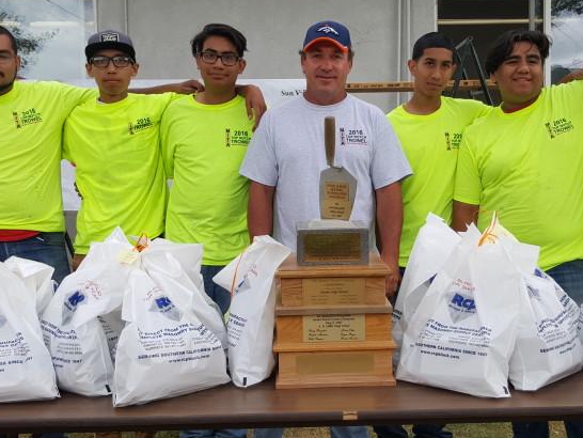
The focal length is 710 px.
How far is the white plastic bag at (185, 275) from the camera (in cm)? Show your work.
Edge pixels: (141, 252), (227, 346)
True size ~ 36.0 cm
Size in pixels = sqrt((227 - 141)**2 + (346 - 252)**2) = 127 px
Depth = focal length * true size / size in pixels = 710 * 36.0 / 127 = 201.3 cm
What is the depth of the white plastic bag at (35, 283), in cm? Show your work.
Edge pixels: (5, 261), (40, 316)
True size ~ 19.3 cm
Size in pixels = sqrt((40 - 5)**2 + (316 - 261)**2) = 65 px
Depth = focal length * true size / size in pixels = 710 * 19.3 / 65 = 210.8 cm
